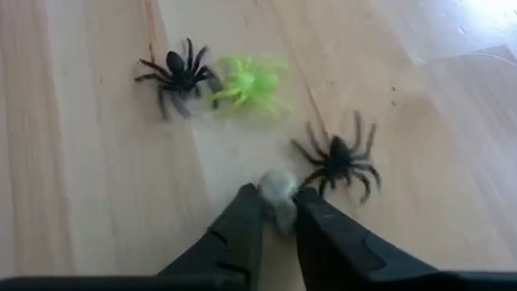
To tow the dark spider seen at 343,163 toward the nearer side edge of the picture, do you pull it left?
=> no
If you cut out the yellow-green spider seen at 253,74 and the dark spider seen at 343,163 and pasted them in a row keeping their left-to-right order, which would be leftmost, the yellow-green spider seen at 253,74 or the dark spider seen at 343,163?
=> the yellow-green spider
